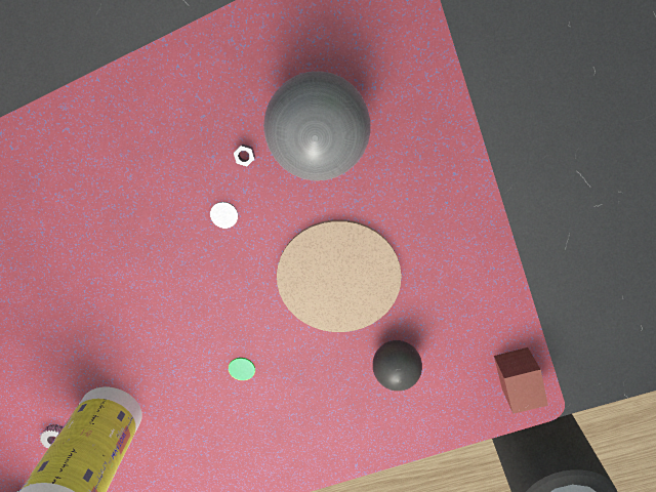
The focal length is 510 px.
Question: What is the depth value of the ball @ (x=317, y=125)?
Answer: 11.2 inches

Question: What is the depth value of the coaster @ (x=338, y=276)?
Answer: 15.5 inches

Question: What is the depth value of the block @ (x=521, y=380)?
Answer: 15.7 inches

